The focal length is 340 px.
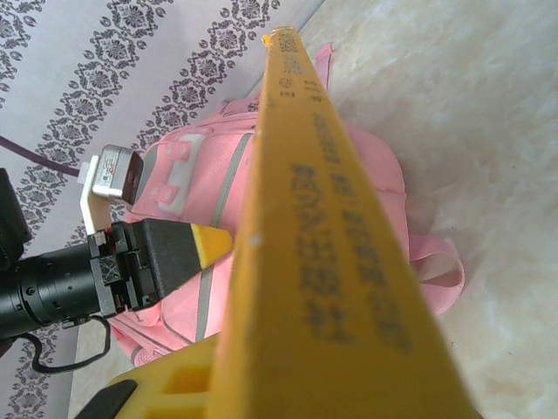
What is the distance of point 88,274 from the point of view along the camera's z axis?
0.807ft

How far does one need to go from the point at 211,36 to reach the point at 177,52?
0.204 feet

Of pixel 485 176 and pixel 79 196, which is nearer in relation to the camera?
pixel 485 176

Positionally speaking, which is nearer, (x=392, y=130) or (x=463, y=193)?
(x=463, y=193)

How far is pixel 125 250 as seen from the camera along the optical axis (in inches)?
9.73

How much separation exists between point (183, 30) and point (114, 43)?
107 millimetres

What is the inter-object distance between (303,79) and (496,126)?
0.806 feet

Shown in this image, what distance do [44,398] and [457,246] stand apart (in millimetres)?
936

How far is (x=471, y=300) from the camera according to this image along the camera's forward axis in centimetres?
24.9

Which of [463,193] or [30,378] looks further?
[30,378]

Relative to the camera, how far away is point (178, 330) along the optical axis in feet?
1.081

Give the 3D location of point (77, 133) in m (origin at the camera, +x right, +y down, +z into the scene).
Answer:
(-0.365, -0.145, 0.614)

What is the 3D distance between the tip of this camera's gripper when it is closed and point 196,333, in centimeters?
24.3

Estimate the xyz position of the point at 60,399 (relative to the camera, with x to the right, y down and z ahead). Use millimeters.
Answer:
(-509, 433, 789)

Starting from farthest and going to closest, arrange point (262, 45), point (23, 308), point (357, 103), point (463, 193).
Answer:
point (262, 45) → point (357, 103) → point (463, 193) → point (23, 308)

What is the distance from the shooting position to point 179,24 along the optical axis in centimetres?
52.9

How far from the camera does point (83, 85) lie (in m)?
0.558

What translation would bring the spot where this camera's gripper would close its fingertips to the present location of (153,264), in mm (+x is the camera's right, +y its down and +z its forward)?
(-92, 2, 154)

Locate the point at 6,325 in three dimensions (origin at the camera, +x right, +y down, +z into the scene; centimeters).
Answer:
(-19.5, 8.0, 24.3)

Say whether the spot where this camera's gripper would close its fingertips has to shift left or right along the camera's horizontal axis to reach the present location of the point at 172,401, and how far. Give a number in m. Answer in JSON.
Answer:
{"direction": "left", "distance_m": 0.019}

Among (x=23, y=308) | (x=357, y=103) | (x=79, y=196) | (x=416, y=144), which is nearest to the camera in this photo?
(x=23, y=308)

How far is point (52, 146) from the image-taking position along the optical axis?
0.620m

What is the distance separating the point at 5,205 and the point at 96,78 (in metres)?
0.393

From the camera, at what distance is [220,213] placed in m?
0.315

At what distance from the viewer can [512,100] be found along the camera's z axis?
273mm

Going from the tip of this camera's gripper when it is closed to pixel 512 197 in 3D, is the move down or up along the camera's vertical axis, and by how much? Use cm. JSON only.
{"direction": "up", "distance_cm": 4.7}

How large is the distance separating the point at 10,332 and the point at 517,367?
35.0cm
